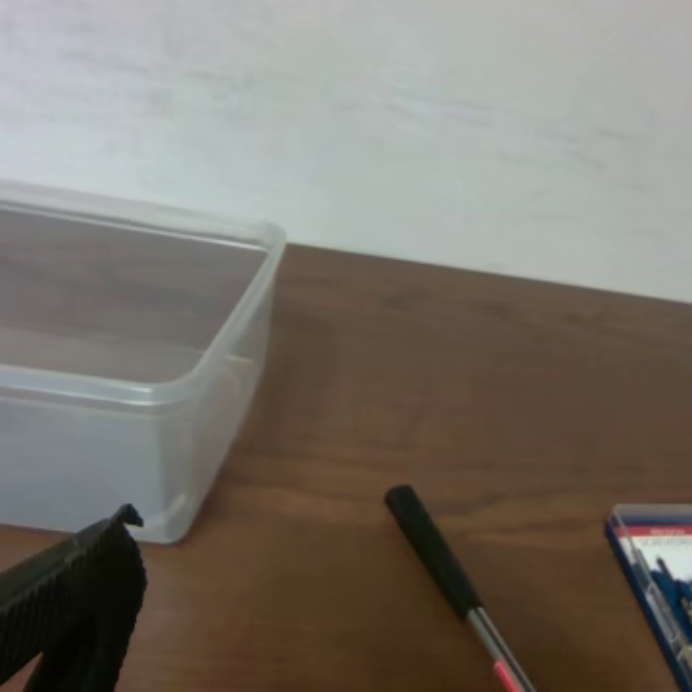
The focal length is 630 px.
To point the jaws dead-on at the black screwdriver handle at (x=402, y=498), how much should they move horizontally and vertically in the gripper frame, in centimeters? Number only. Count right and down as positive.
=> -1.7, 14.3
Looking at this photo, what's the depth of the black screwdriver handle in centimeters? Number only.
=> 33.4
